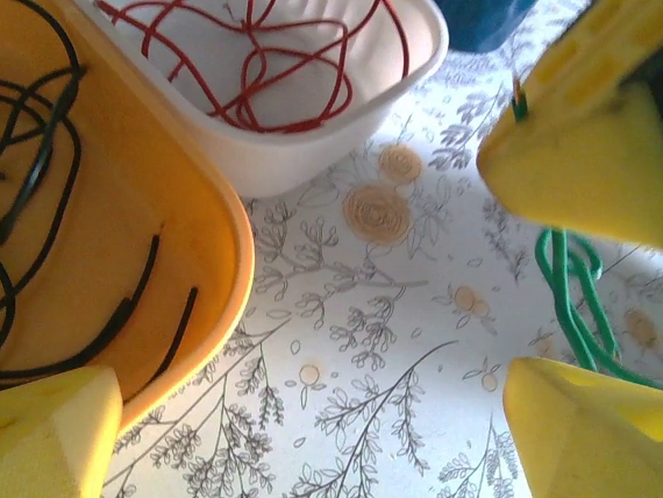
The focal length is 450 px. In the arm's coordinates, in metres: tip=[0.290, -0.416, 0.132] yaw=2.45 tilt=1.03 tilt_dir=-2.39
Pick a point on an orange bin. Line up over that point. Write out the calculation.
Orange bin: pixel (206, 242)
Spot straight below the gripper: (256, 445)
Gap right in the picture ≈ -0.028 m
Gap up in the picture ≈ 0.076 m
Picture right, in the arm's axes = (cos(yaw), sin(yaw)) = (cos(2.45), sin(2.45)) = (-0.770, 0.638)
Picture up, in the arm's axes = (-sin(yaw), cos(yaw)) = (-0.638, -0.770)
Move = gap right · picture right + gap up · picture up = -0.028 · (-0.770, 0.638) + 0.076 · (-0.638, -0.770) = (-0.027, -0.076) m
Goal = tip + move = (0.290, -0.416) + (-0.027, -0.076) = (0.263, -0.492) m
Length of the move = √((-0.027)² + (-0.076)²) = 0.081 m
Lined up before moving (within 0.02 m)? 0.081 ≥ 0.02, so no
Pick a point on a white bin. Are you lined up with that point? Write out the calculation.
White bin: pixel (311, 161)
Spot straight below the gripper: (256, 445)
Gap right in the picture ≈ 0.015 m
Gap up in the picture ≈ 0.115 m
Picture right, in the arm's axes = (cos(yaw), sin(yaw)) = (cos(2.45), sin(2.45)) = (-0.770, 0.638)
Picture up, in the arm's axes = (-sin(yaw), cos(yaw)) = (-0.638, -0.770)
Move = gap right · picture right + gap up · picture up = 0.015 · (-0.770, 0.638) + 0.115 · (-0.638, -0.770) = (-0.085, -0.079) m
Goal = tip + move = (0.290, -0.416) + (-0.085, -0.079) = (0.205, -0.495) m
Length of the move = √((-0.085)² + (-0.079)²) = 0.116 m
Lined up (within 0.02 m)? 0.116 ≥ 0.02, so no
